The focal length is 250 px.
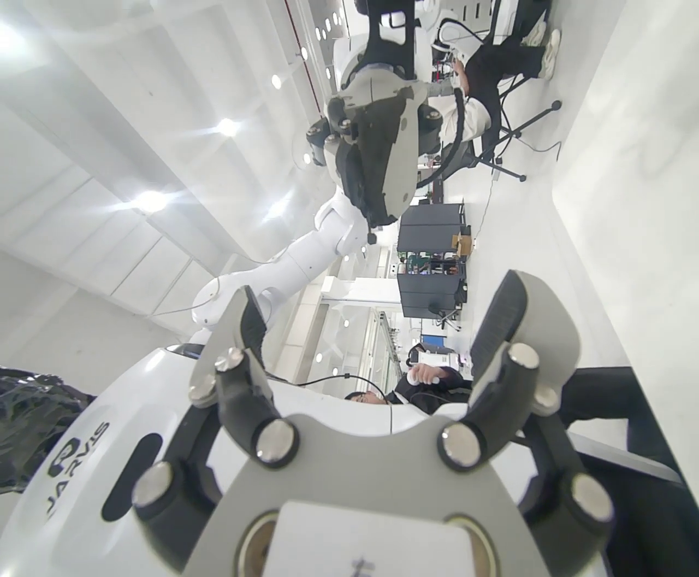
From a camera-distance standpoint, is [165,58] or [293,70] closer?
[165,58]

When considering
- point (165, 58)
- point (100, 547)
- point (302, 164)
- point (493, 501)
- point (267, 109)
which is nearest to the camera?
point (493, 501)

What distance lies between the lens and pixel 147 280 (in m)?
3.708

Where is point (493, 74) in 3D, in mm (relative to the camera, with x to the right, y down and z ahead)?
(1012, -1607, 2006)

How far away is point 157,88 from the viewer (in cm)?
320.1

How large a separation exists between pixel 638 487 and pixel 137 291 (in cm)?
508.1

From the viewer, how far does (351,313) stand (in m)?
5.924

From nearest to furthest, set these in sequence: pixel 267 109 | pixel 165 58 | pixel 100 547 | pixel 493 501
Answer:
pixel 493 501 → pixel 100 547 → pixel 165 58 → pixel 267 109

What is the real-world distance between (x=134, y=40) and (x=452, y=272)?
5.558m

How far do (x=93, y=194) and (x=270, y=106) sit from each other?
298.3 cm

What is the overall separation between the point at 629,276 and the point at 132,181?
4.839 meters

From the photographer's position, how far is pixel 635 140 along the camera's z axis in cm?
22.0

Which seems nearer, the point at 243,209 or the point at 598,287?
the point at 598,287

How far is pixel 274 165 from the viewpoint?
4711 mm

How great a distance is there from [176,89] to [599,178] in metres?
4.883

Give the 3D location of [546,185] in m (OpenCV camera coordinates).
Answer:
(1.341, -0.641, 1.848)

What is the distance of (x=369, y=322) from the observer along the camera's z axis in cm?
595.7

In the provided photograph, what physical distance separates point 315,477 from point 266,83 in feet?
19.086

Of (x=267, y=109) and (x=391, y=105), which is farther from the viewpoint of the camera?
(x=267, y=109)

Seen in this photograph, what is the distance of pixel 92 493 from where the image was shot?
236 mm

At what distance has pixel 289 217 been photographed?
515.0 centimetres

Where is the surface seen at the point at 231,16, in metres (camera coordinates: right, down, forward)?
(-2.167, -3.962, 3.803)

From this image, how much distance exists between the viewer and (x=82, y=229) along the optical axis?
10.167ft
